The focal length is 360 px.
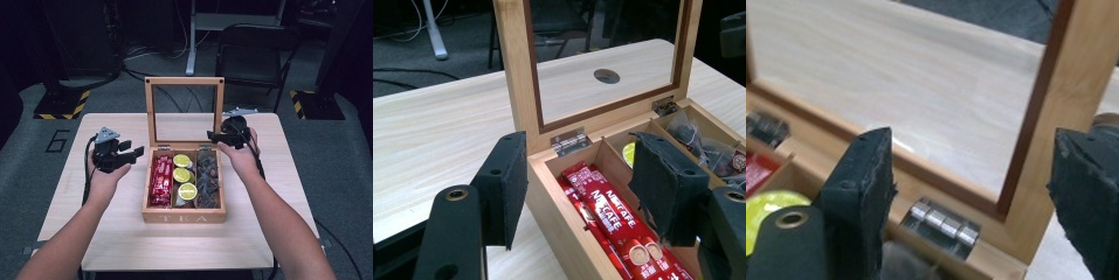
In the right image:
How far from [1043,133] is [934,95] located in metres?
0.214

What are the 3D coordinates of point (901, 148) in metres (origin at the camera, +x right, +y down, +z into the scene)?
(-0.017, 0.004, 0.198)

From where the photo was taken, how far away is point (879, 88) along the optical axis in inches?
13.98

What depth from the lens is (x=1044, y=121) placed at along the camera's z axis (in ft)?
0.441

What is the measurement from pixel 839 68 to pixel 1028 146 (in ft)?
0.919

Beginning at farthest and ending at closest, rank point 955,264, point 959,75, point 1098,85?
point 959,75 > point 955,264 > point 1098,85

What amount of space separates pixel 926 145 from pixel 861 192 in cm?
25.2

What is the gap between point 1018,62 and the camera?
36.2 cm

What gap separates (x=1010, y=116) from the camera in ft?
1.050

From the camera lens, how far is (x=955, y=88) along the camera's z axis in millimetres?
347

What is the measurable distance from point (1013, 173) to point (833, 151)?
0.365ft

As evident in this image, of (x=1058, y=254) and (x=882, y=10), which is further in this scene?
(x=882, y=10)

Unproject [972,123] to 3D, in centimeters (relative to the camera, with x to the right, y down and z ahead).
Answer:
(3.5, -1.5, 31.9)

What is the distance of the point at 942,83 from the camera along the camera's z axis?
0.351 metres

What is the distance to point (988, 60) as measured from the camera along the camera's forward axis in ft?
1.203

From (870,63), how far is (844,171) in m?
0.329

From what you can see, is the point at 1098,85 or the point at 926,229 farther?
the point at 926,229

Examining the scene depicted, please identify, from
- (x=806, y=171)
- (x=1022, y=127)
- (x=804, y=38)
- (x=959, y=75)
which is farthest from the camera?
(x=804, y=38)

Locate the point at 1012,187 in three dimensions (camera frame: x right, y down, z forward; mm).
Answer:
(35, 21, 159)

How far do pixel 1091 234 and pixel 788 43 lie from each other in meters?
0.409

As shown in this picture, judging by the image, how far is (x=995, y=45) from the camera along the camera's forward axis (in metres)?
0.380

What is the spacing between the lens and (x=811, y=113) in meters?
0.218

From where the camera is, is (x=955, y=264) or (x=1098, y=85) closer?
(x=1098, y=85)
